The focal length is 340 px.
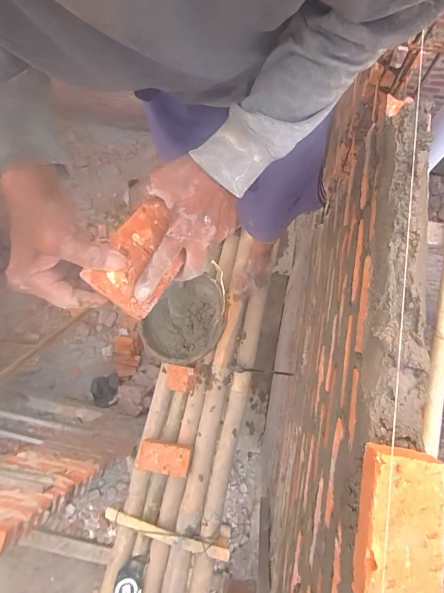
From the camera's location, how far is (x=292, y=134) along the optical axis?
343 mm

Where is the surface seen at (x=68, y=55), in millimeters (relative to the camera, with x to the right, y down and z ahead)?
(-132, -208, 284)

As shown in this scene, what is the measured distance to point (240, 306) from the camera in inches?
51.08

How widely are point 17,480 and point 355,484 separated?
1909 millimetres

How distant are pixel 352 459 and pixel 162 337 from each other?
758 millimetres

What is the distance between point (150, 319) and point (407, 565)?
0.917 metres

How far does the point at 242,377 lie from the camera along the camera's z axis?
51.15 inches

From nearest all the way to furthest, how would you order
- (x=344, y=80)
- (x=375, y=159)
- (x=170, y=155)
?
(x=344, y=80)
(x=375, y=159)
(x=170, y=155)

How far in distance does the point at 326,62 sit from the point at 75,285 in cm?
34.6

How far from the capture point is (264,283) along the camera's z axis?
1302 mm

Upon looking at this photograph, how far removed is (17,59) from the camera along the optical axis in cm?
29.8

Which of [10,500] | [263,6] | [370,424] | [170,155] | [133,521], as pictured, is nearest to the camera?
[263,6]

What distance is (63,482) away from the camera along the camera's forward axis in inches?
75.94

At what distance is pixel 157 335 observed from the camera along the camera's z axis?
1148 mm

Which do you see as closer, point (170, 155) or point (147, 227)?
point (147, 227)

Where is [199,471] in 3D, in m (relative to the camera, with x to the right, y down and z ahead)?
(-0.066, 0.563, 1.237)

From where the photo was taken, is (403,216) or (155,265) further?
(403,216)

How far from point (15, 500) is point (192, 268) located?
1.811 meters

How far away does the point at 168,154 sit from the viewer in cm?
74.7

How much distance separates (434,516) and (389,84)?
0.745 meters

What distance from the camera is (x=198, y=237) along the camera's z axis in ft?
1.205

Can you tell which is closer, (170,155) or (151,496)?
(170,155)

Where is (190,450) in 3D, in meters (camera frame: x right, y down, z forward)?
(-0.098, 0.496, 1.232)
